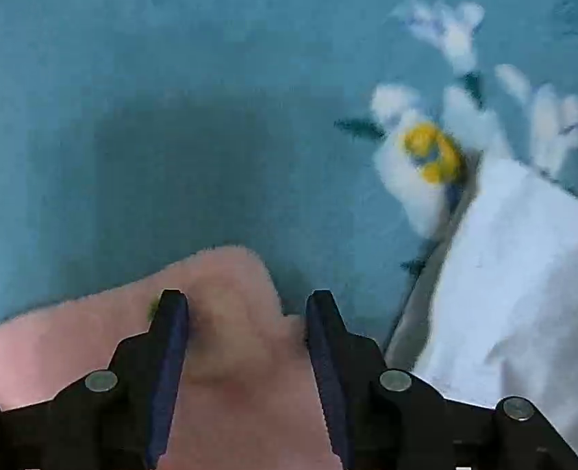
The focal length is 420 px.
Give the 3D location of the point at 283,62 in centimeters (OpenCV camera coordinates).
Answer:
(-0.1, -5.3, 12.2)

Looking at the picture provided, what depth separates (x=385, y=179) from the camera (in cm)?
11.9

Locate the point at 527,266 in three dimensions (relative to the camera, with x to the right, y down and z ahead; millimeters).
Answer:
(73, 11, 113)

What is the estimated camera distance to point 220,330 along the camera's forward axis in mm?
115

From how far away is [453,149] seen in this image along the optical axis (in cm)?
11.7

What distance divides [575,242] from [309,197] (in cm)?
8.6

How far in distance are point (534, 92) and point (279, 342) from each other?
0.361 ft

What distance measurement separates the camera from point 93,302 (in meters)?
0.123

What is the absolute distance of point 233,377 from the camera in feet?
0.383

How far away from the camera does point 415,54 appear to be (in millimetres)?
117

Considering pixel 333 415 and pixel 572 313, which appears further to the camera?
pixel 572 313

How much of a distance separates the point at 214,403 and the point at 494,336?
8.6cm

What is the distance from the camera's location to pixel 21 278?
13.5cm

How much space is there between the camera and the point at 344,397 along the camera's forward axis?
0.259ft

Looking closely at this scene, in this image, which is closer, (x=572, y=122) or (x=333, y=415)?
(x=333, y=415)

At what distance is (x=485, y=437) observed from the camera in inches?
2.71

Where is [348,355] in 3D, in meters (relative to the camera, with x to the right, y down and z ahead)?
(0.013, 0.027, 0.090)

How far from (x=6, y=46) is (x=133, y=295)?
121 mm

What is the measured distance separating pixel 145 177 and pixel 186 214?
18 mm

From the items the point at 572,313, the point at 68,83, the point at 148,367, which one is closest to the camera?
the point at 148,367

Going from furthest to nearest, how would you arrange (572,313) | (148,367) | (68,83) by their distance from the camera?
(68,83) → (572,313) → (148,367)

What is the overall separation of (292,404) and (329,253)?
0.149 ft
